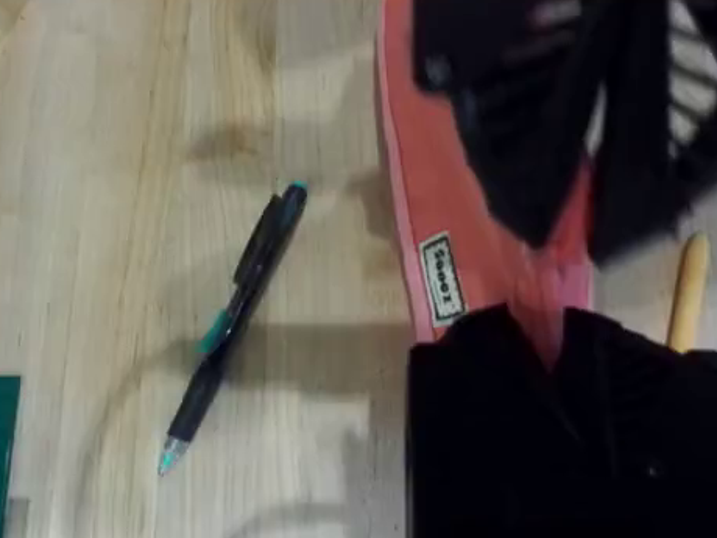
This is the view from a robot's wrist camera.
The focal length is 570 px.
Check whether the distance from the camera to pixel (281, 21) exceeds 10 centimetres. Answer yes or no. Yes.
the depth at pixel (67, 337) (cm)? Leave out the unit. 27.3
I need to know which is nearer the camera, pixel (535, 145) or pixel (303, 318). pixel (535, 145)
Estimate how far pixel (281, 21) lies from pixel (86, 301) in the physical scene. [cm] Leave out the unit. 17.4
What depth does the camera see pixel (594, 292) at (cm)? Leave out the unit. 27.1
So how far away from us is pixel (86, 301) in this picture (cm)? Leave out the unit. 27.7
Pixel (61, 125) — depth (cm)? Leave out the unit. 29.7
